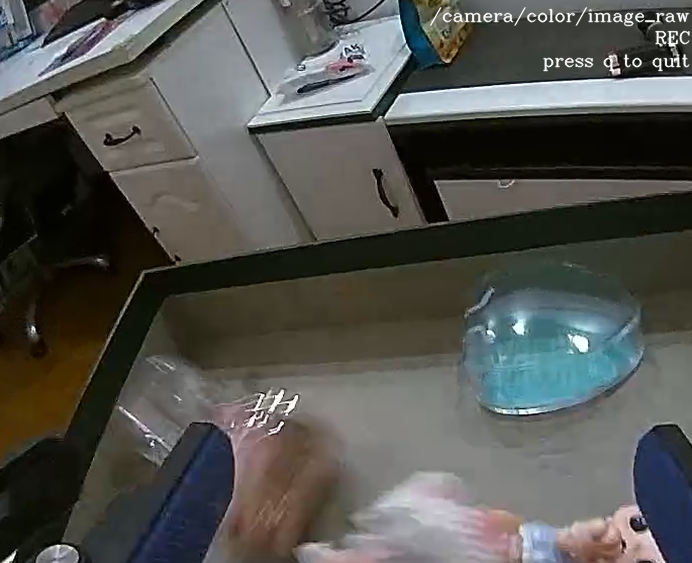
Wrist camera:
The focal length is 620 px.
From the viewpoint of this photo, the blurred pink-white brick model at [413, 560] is 15.1cm away.
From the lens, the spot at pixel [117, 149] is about 120.1cm away.
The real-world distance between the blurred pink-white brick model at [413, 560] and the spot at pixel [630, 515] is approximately 5.9cm.
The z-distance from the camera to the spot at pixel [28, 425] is 158.7cm.
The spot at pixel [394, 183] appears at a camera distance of 119.6cm.
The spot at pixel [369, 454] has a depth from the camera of 25.0cm.
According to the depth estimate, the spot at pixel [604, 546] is 14.1cm from the camera.
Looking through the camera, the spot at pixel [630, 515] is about 14.5cm away.
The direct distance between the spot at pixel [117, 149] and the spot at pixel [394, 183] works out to 57.1cm.
